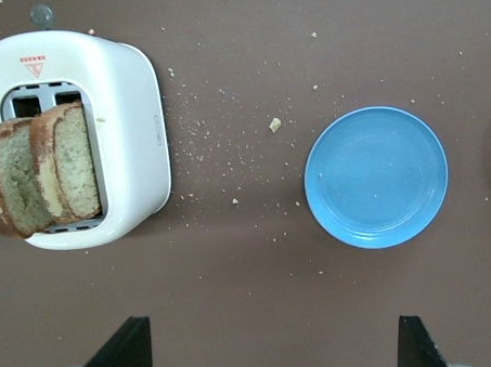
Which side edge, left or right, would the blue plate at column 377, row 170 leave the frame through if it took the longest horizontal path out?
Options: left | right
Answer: left
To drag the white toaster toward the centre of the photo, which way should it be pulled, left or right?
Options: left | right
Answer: right
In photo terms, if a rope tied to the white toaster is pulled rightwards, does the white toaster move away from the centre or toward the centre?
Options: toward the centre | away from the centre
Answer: toward the centre
